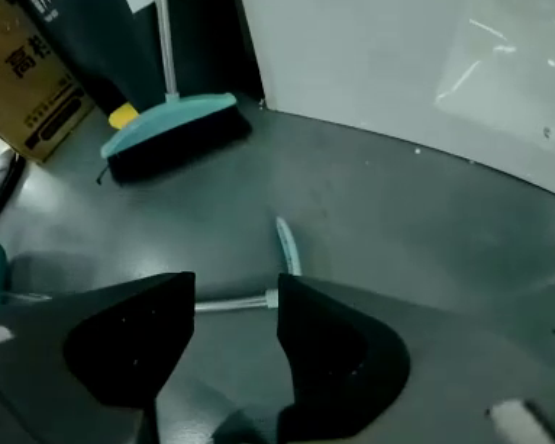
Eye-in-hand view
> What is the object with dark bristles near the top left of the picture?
A teal broom
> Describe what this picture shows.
Two black gripper fingers are over a grey floor near a metal rod, with a broom and a cardboard box at the upper left and a white panel at the upper right.
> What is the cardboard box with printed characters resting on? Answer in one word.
Floor
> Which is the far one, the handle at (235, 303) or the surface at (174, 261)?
My answer is the surface at (174, 261).
